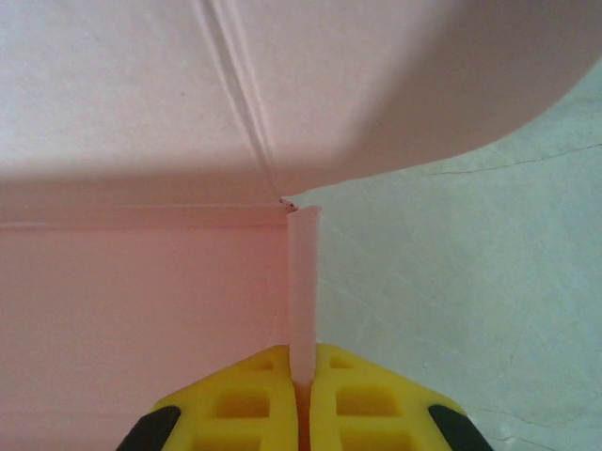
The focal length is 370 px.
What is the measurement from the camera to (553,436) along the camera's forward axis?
0.445 ft

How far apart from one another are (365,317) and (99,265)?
10.1 cm

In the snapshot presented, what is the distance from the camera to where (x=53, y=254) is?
124 mm

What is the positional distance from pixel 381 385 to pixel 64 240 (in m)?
0.112

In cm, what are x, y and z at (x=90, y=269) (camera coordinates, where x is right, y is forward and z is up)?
(-6.8, 12.2, -1.4)

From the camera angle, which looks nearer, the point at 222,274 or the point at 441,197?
the point at 222,274

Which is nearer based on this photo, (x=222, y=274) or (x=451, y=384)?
(x=222, y=274)

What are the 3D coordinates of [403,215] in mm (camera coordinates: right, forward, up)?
(41, 143, 4)

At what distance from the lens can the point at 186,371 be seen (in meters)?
0.123

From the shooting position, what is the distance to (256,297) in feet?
0.388

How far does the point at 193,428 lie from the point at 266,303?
6.2 centimetres

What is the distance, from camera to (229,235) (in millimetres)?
118

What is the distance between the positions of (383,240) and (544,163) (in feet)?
0.203

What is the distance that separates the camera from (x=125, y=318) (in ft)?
0.399

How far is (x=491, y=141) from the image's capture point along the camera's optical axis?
132 millimetres

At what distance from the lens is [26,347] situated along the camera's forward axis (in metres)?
0.127

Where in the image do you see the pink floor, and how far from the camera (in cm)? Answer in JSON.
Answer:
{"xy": [142, 292], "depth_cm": 12.0}
